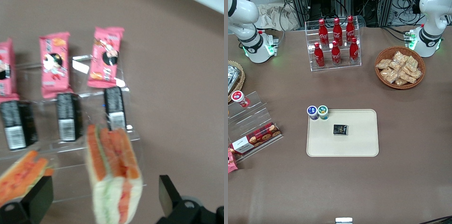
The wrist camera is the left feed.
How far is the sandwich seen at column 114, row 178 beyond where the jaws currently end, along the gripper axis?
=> 0.3 in in the pointing direction.
